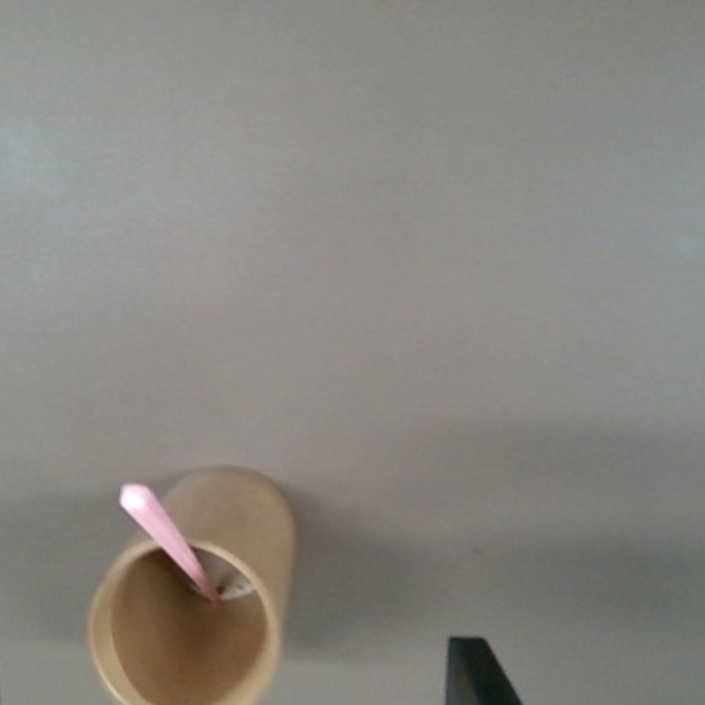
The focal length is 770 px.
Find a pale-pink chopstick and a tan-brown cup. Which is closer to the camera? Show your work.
Pale-pink chopstick: pixel (141, 500), depth ≈ 23.0 cm
Tan-brown cup: pixel (188, 664), depth ≈ 37.4 cm
Depths: 23.0 < 37.4
Closer to the camera: pale-pink chopstick
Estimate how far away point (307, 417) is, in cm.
42.5
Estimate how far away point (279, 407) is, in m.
0.425
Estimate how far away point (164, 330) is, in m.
0.423
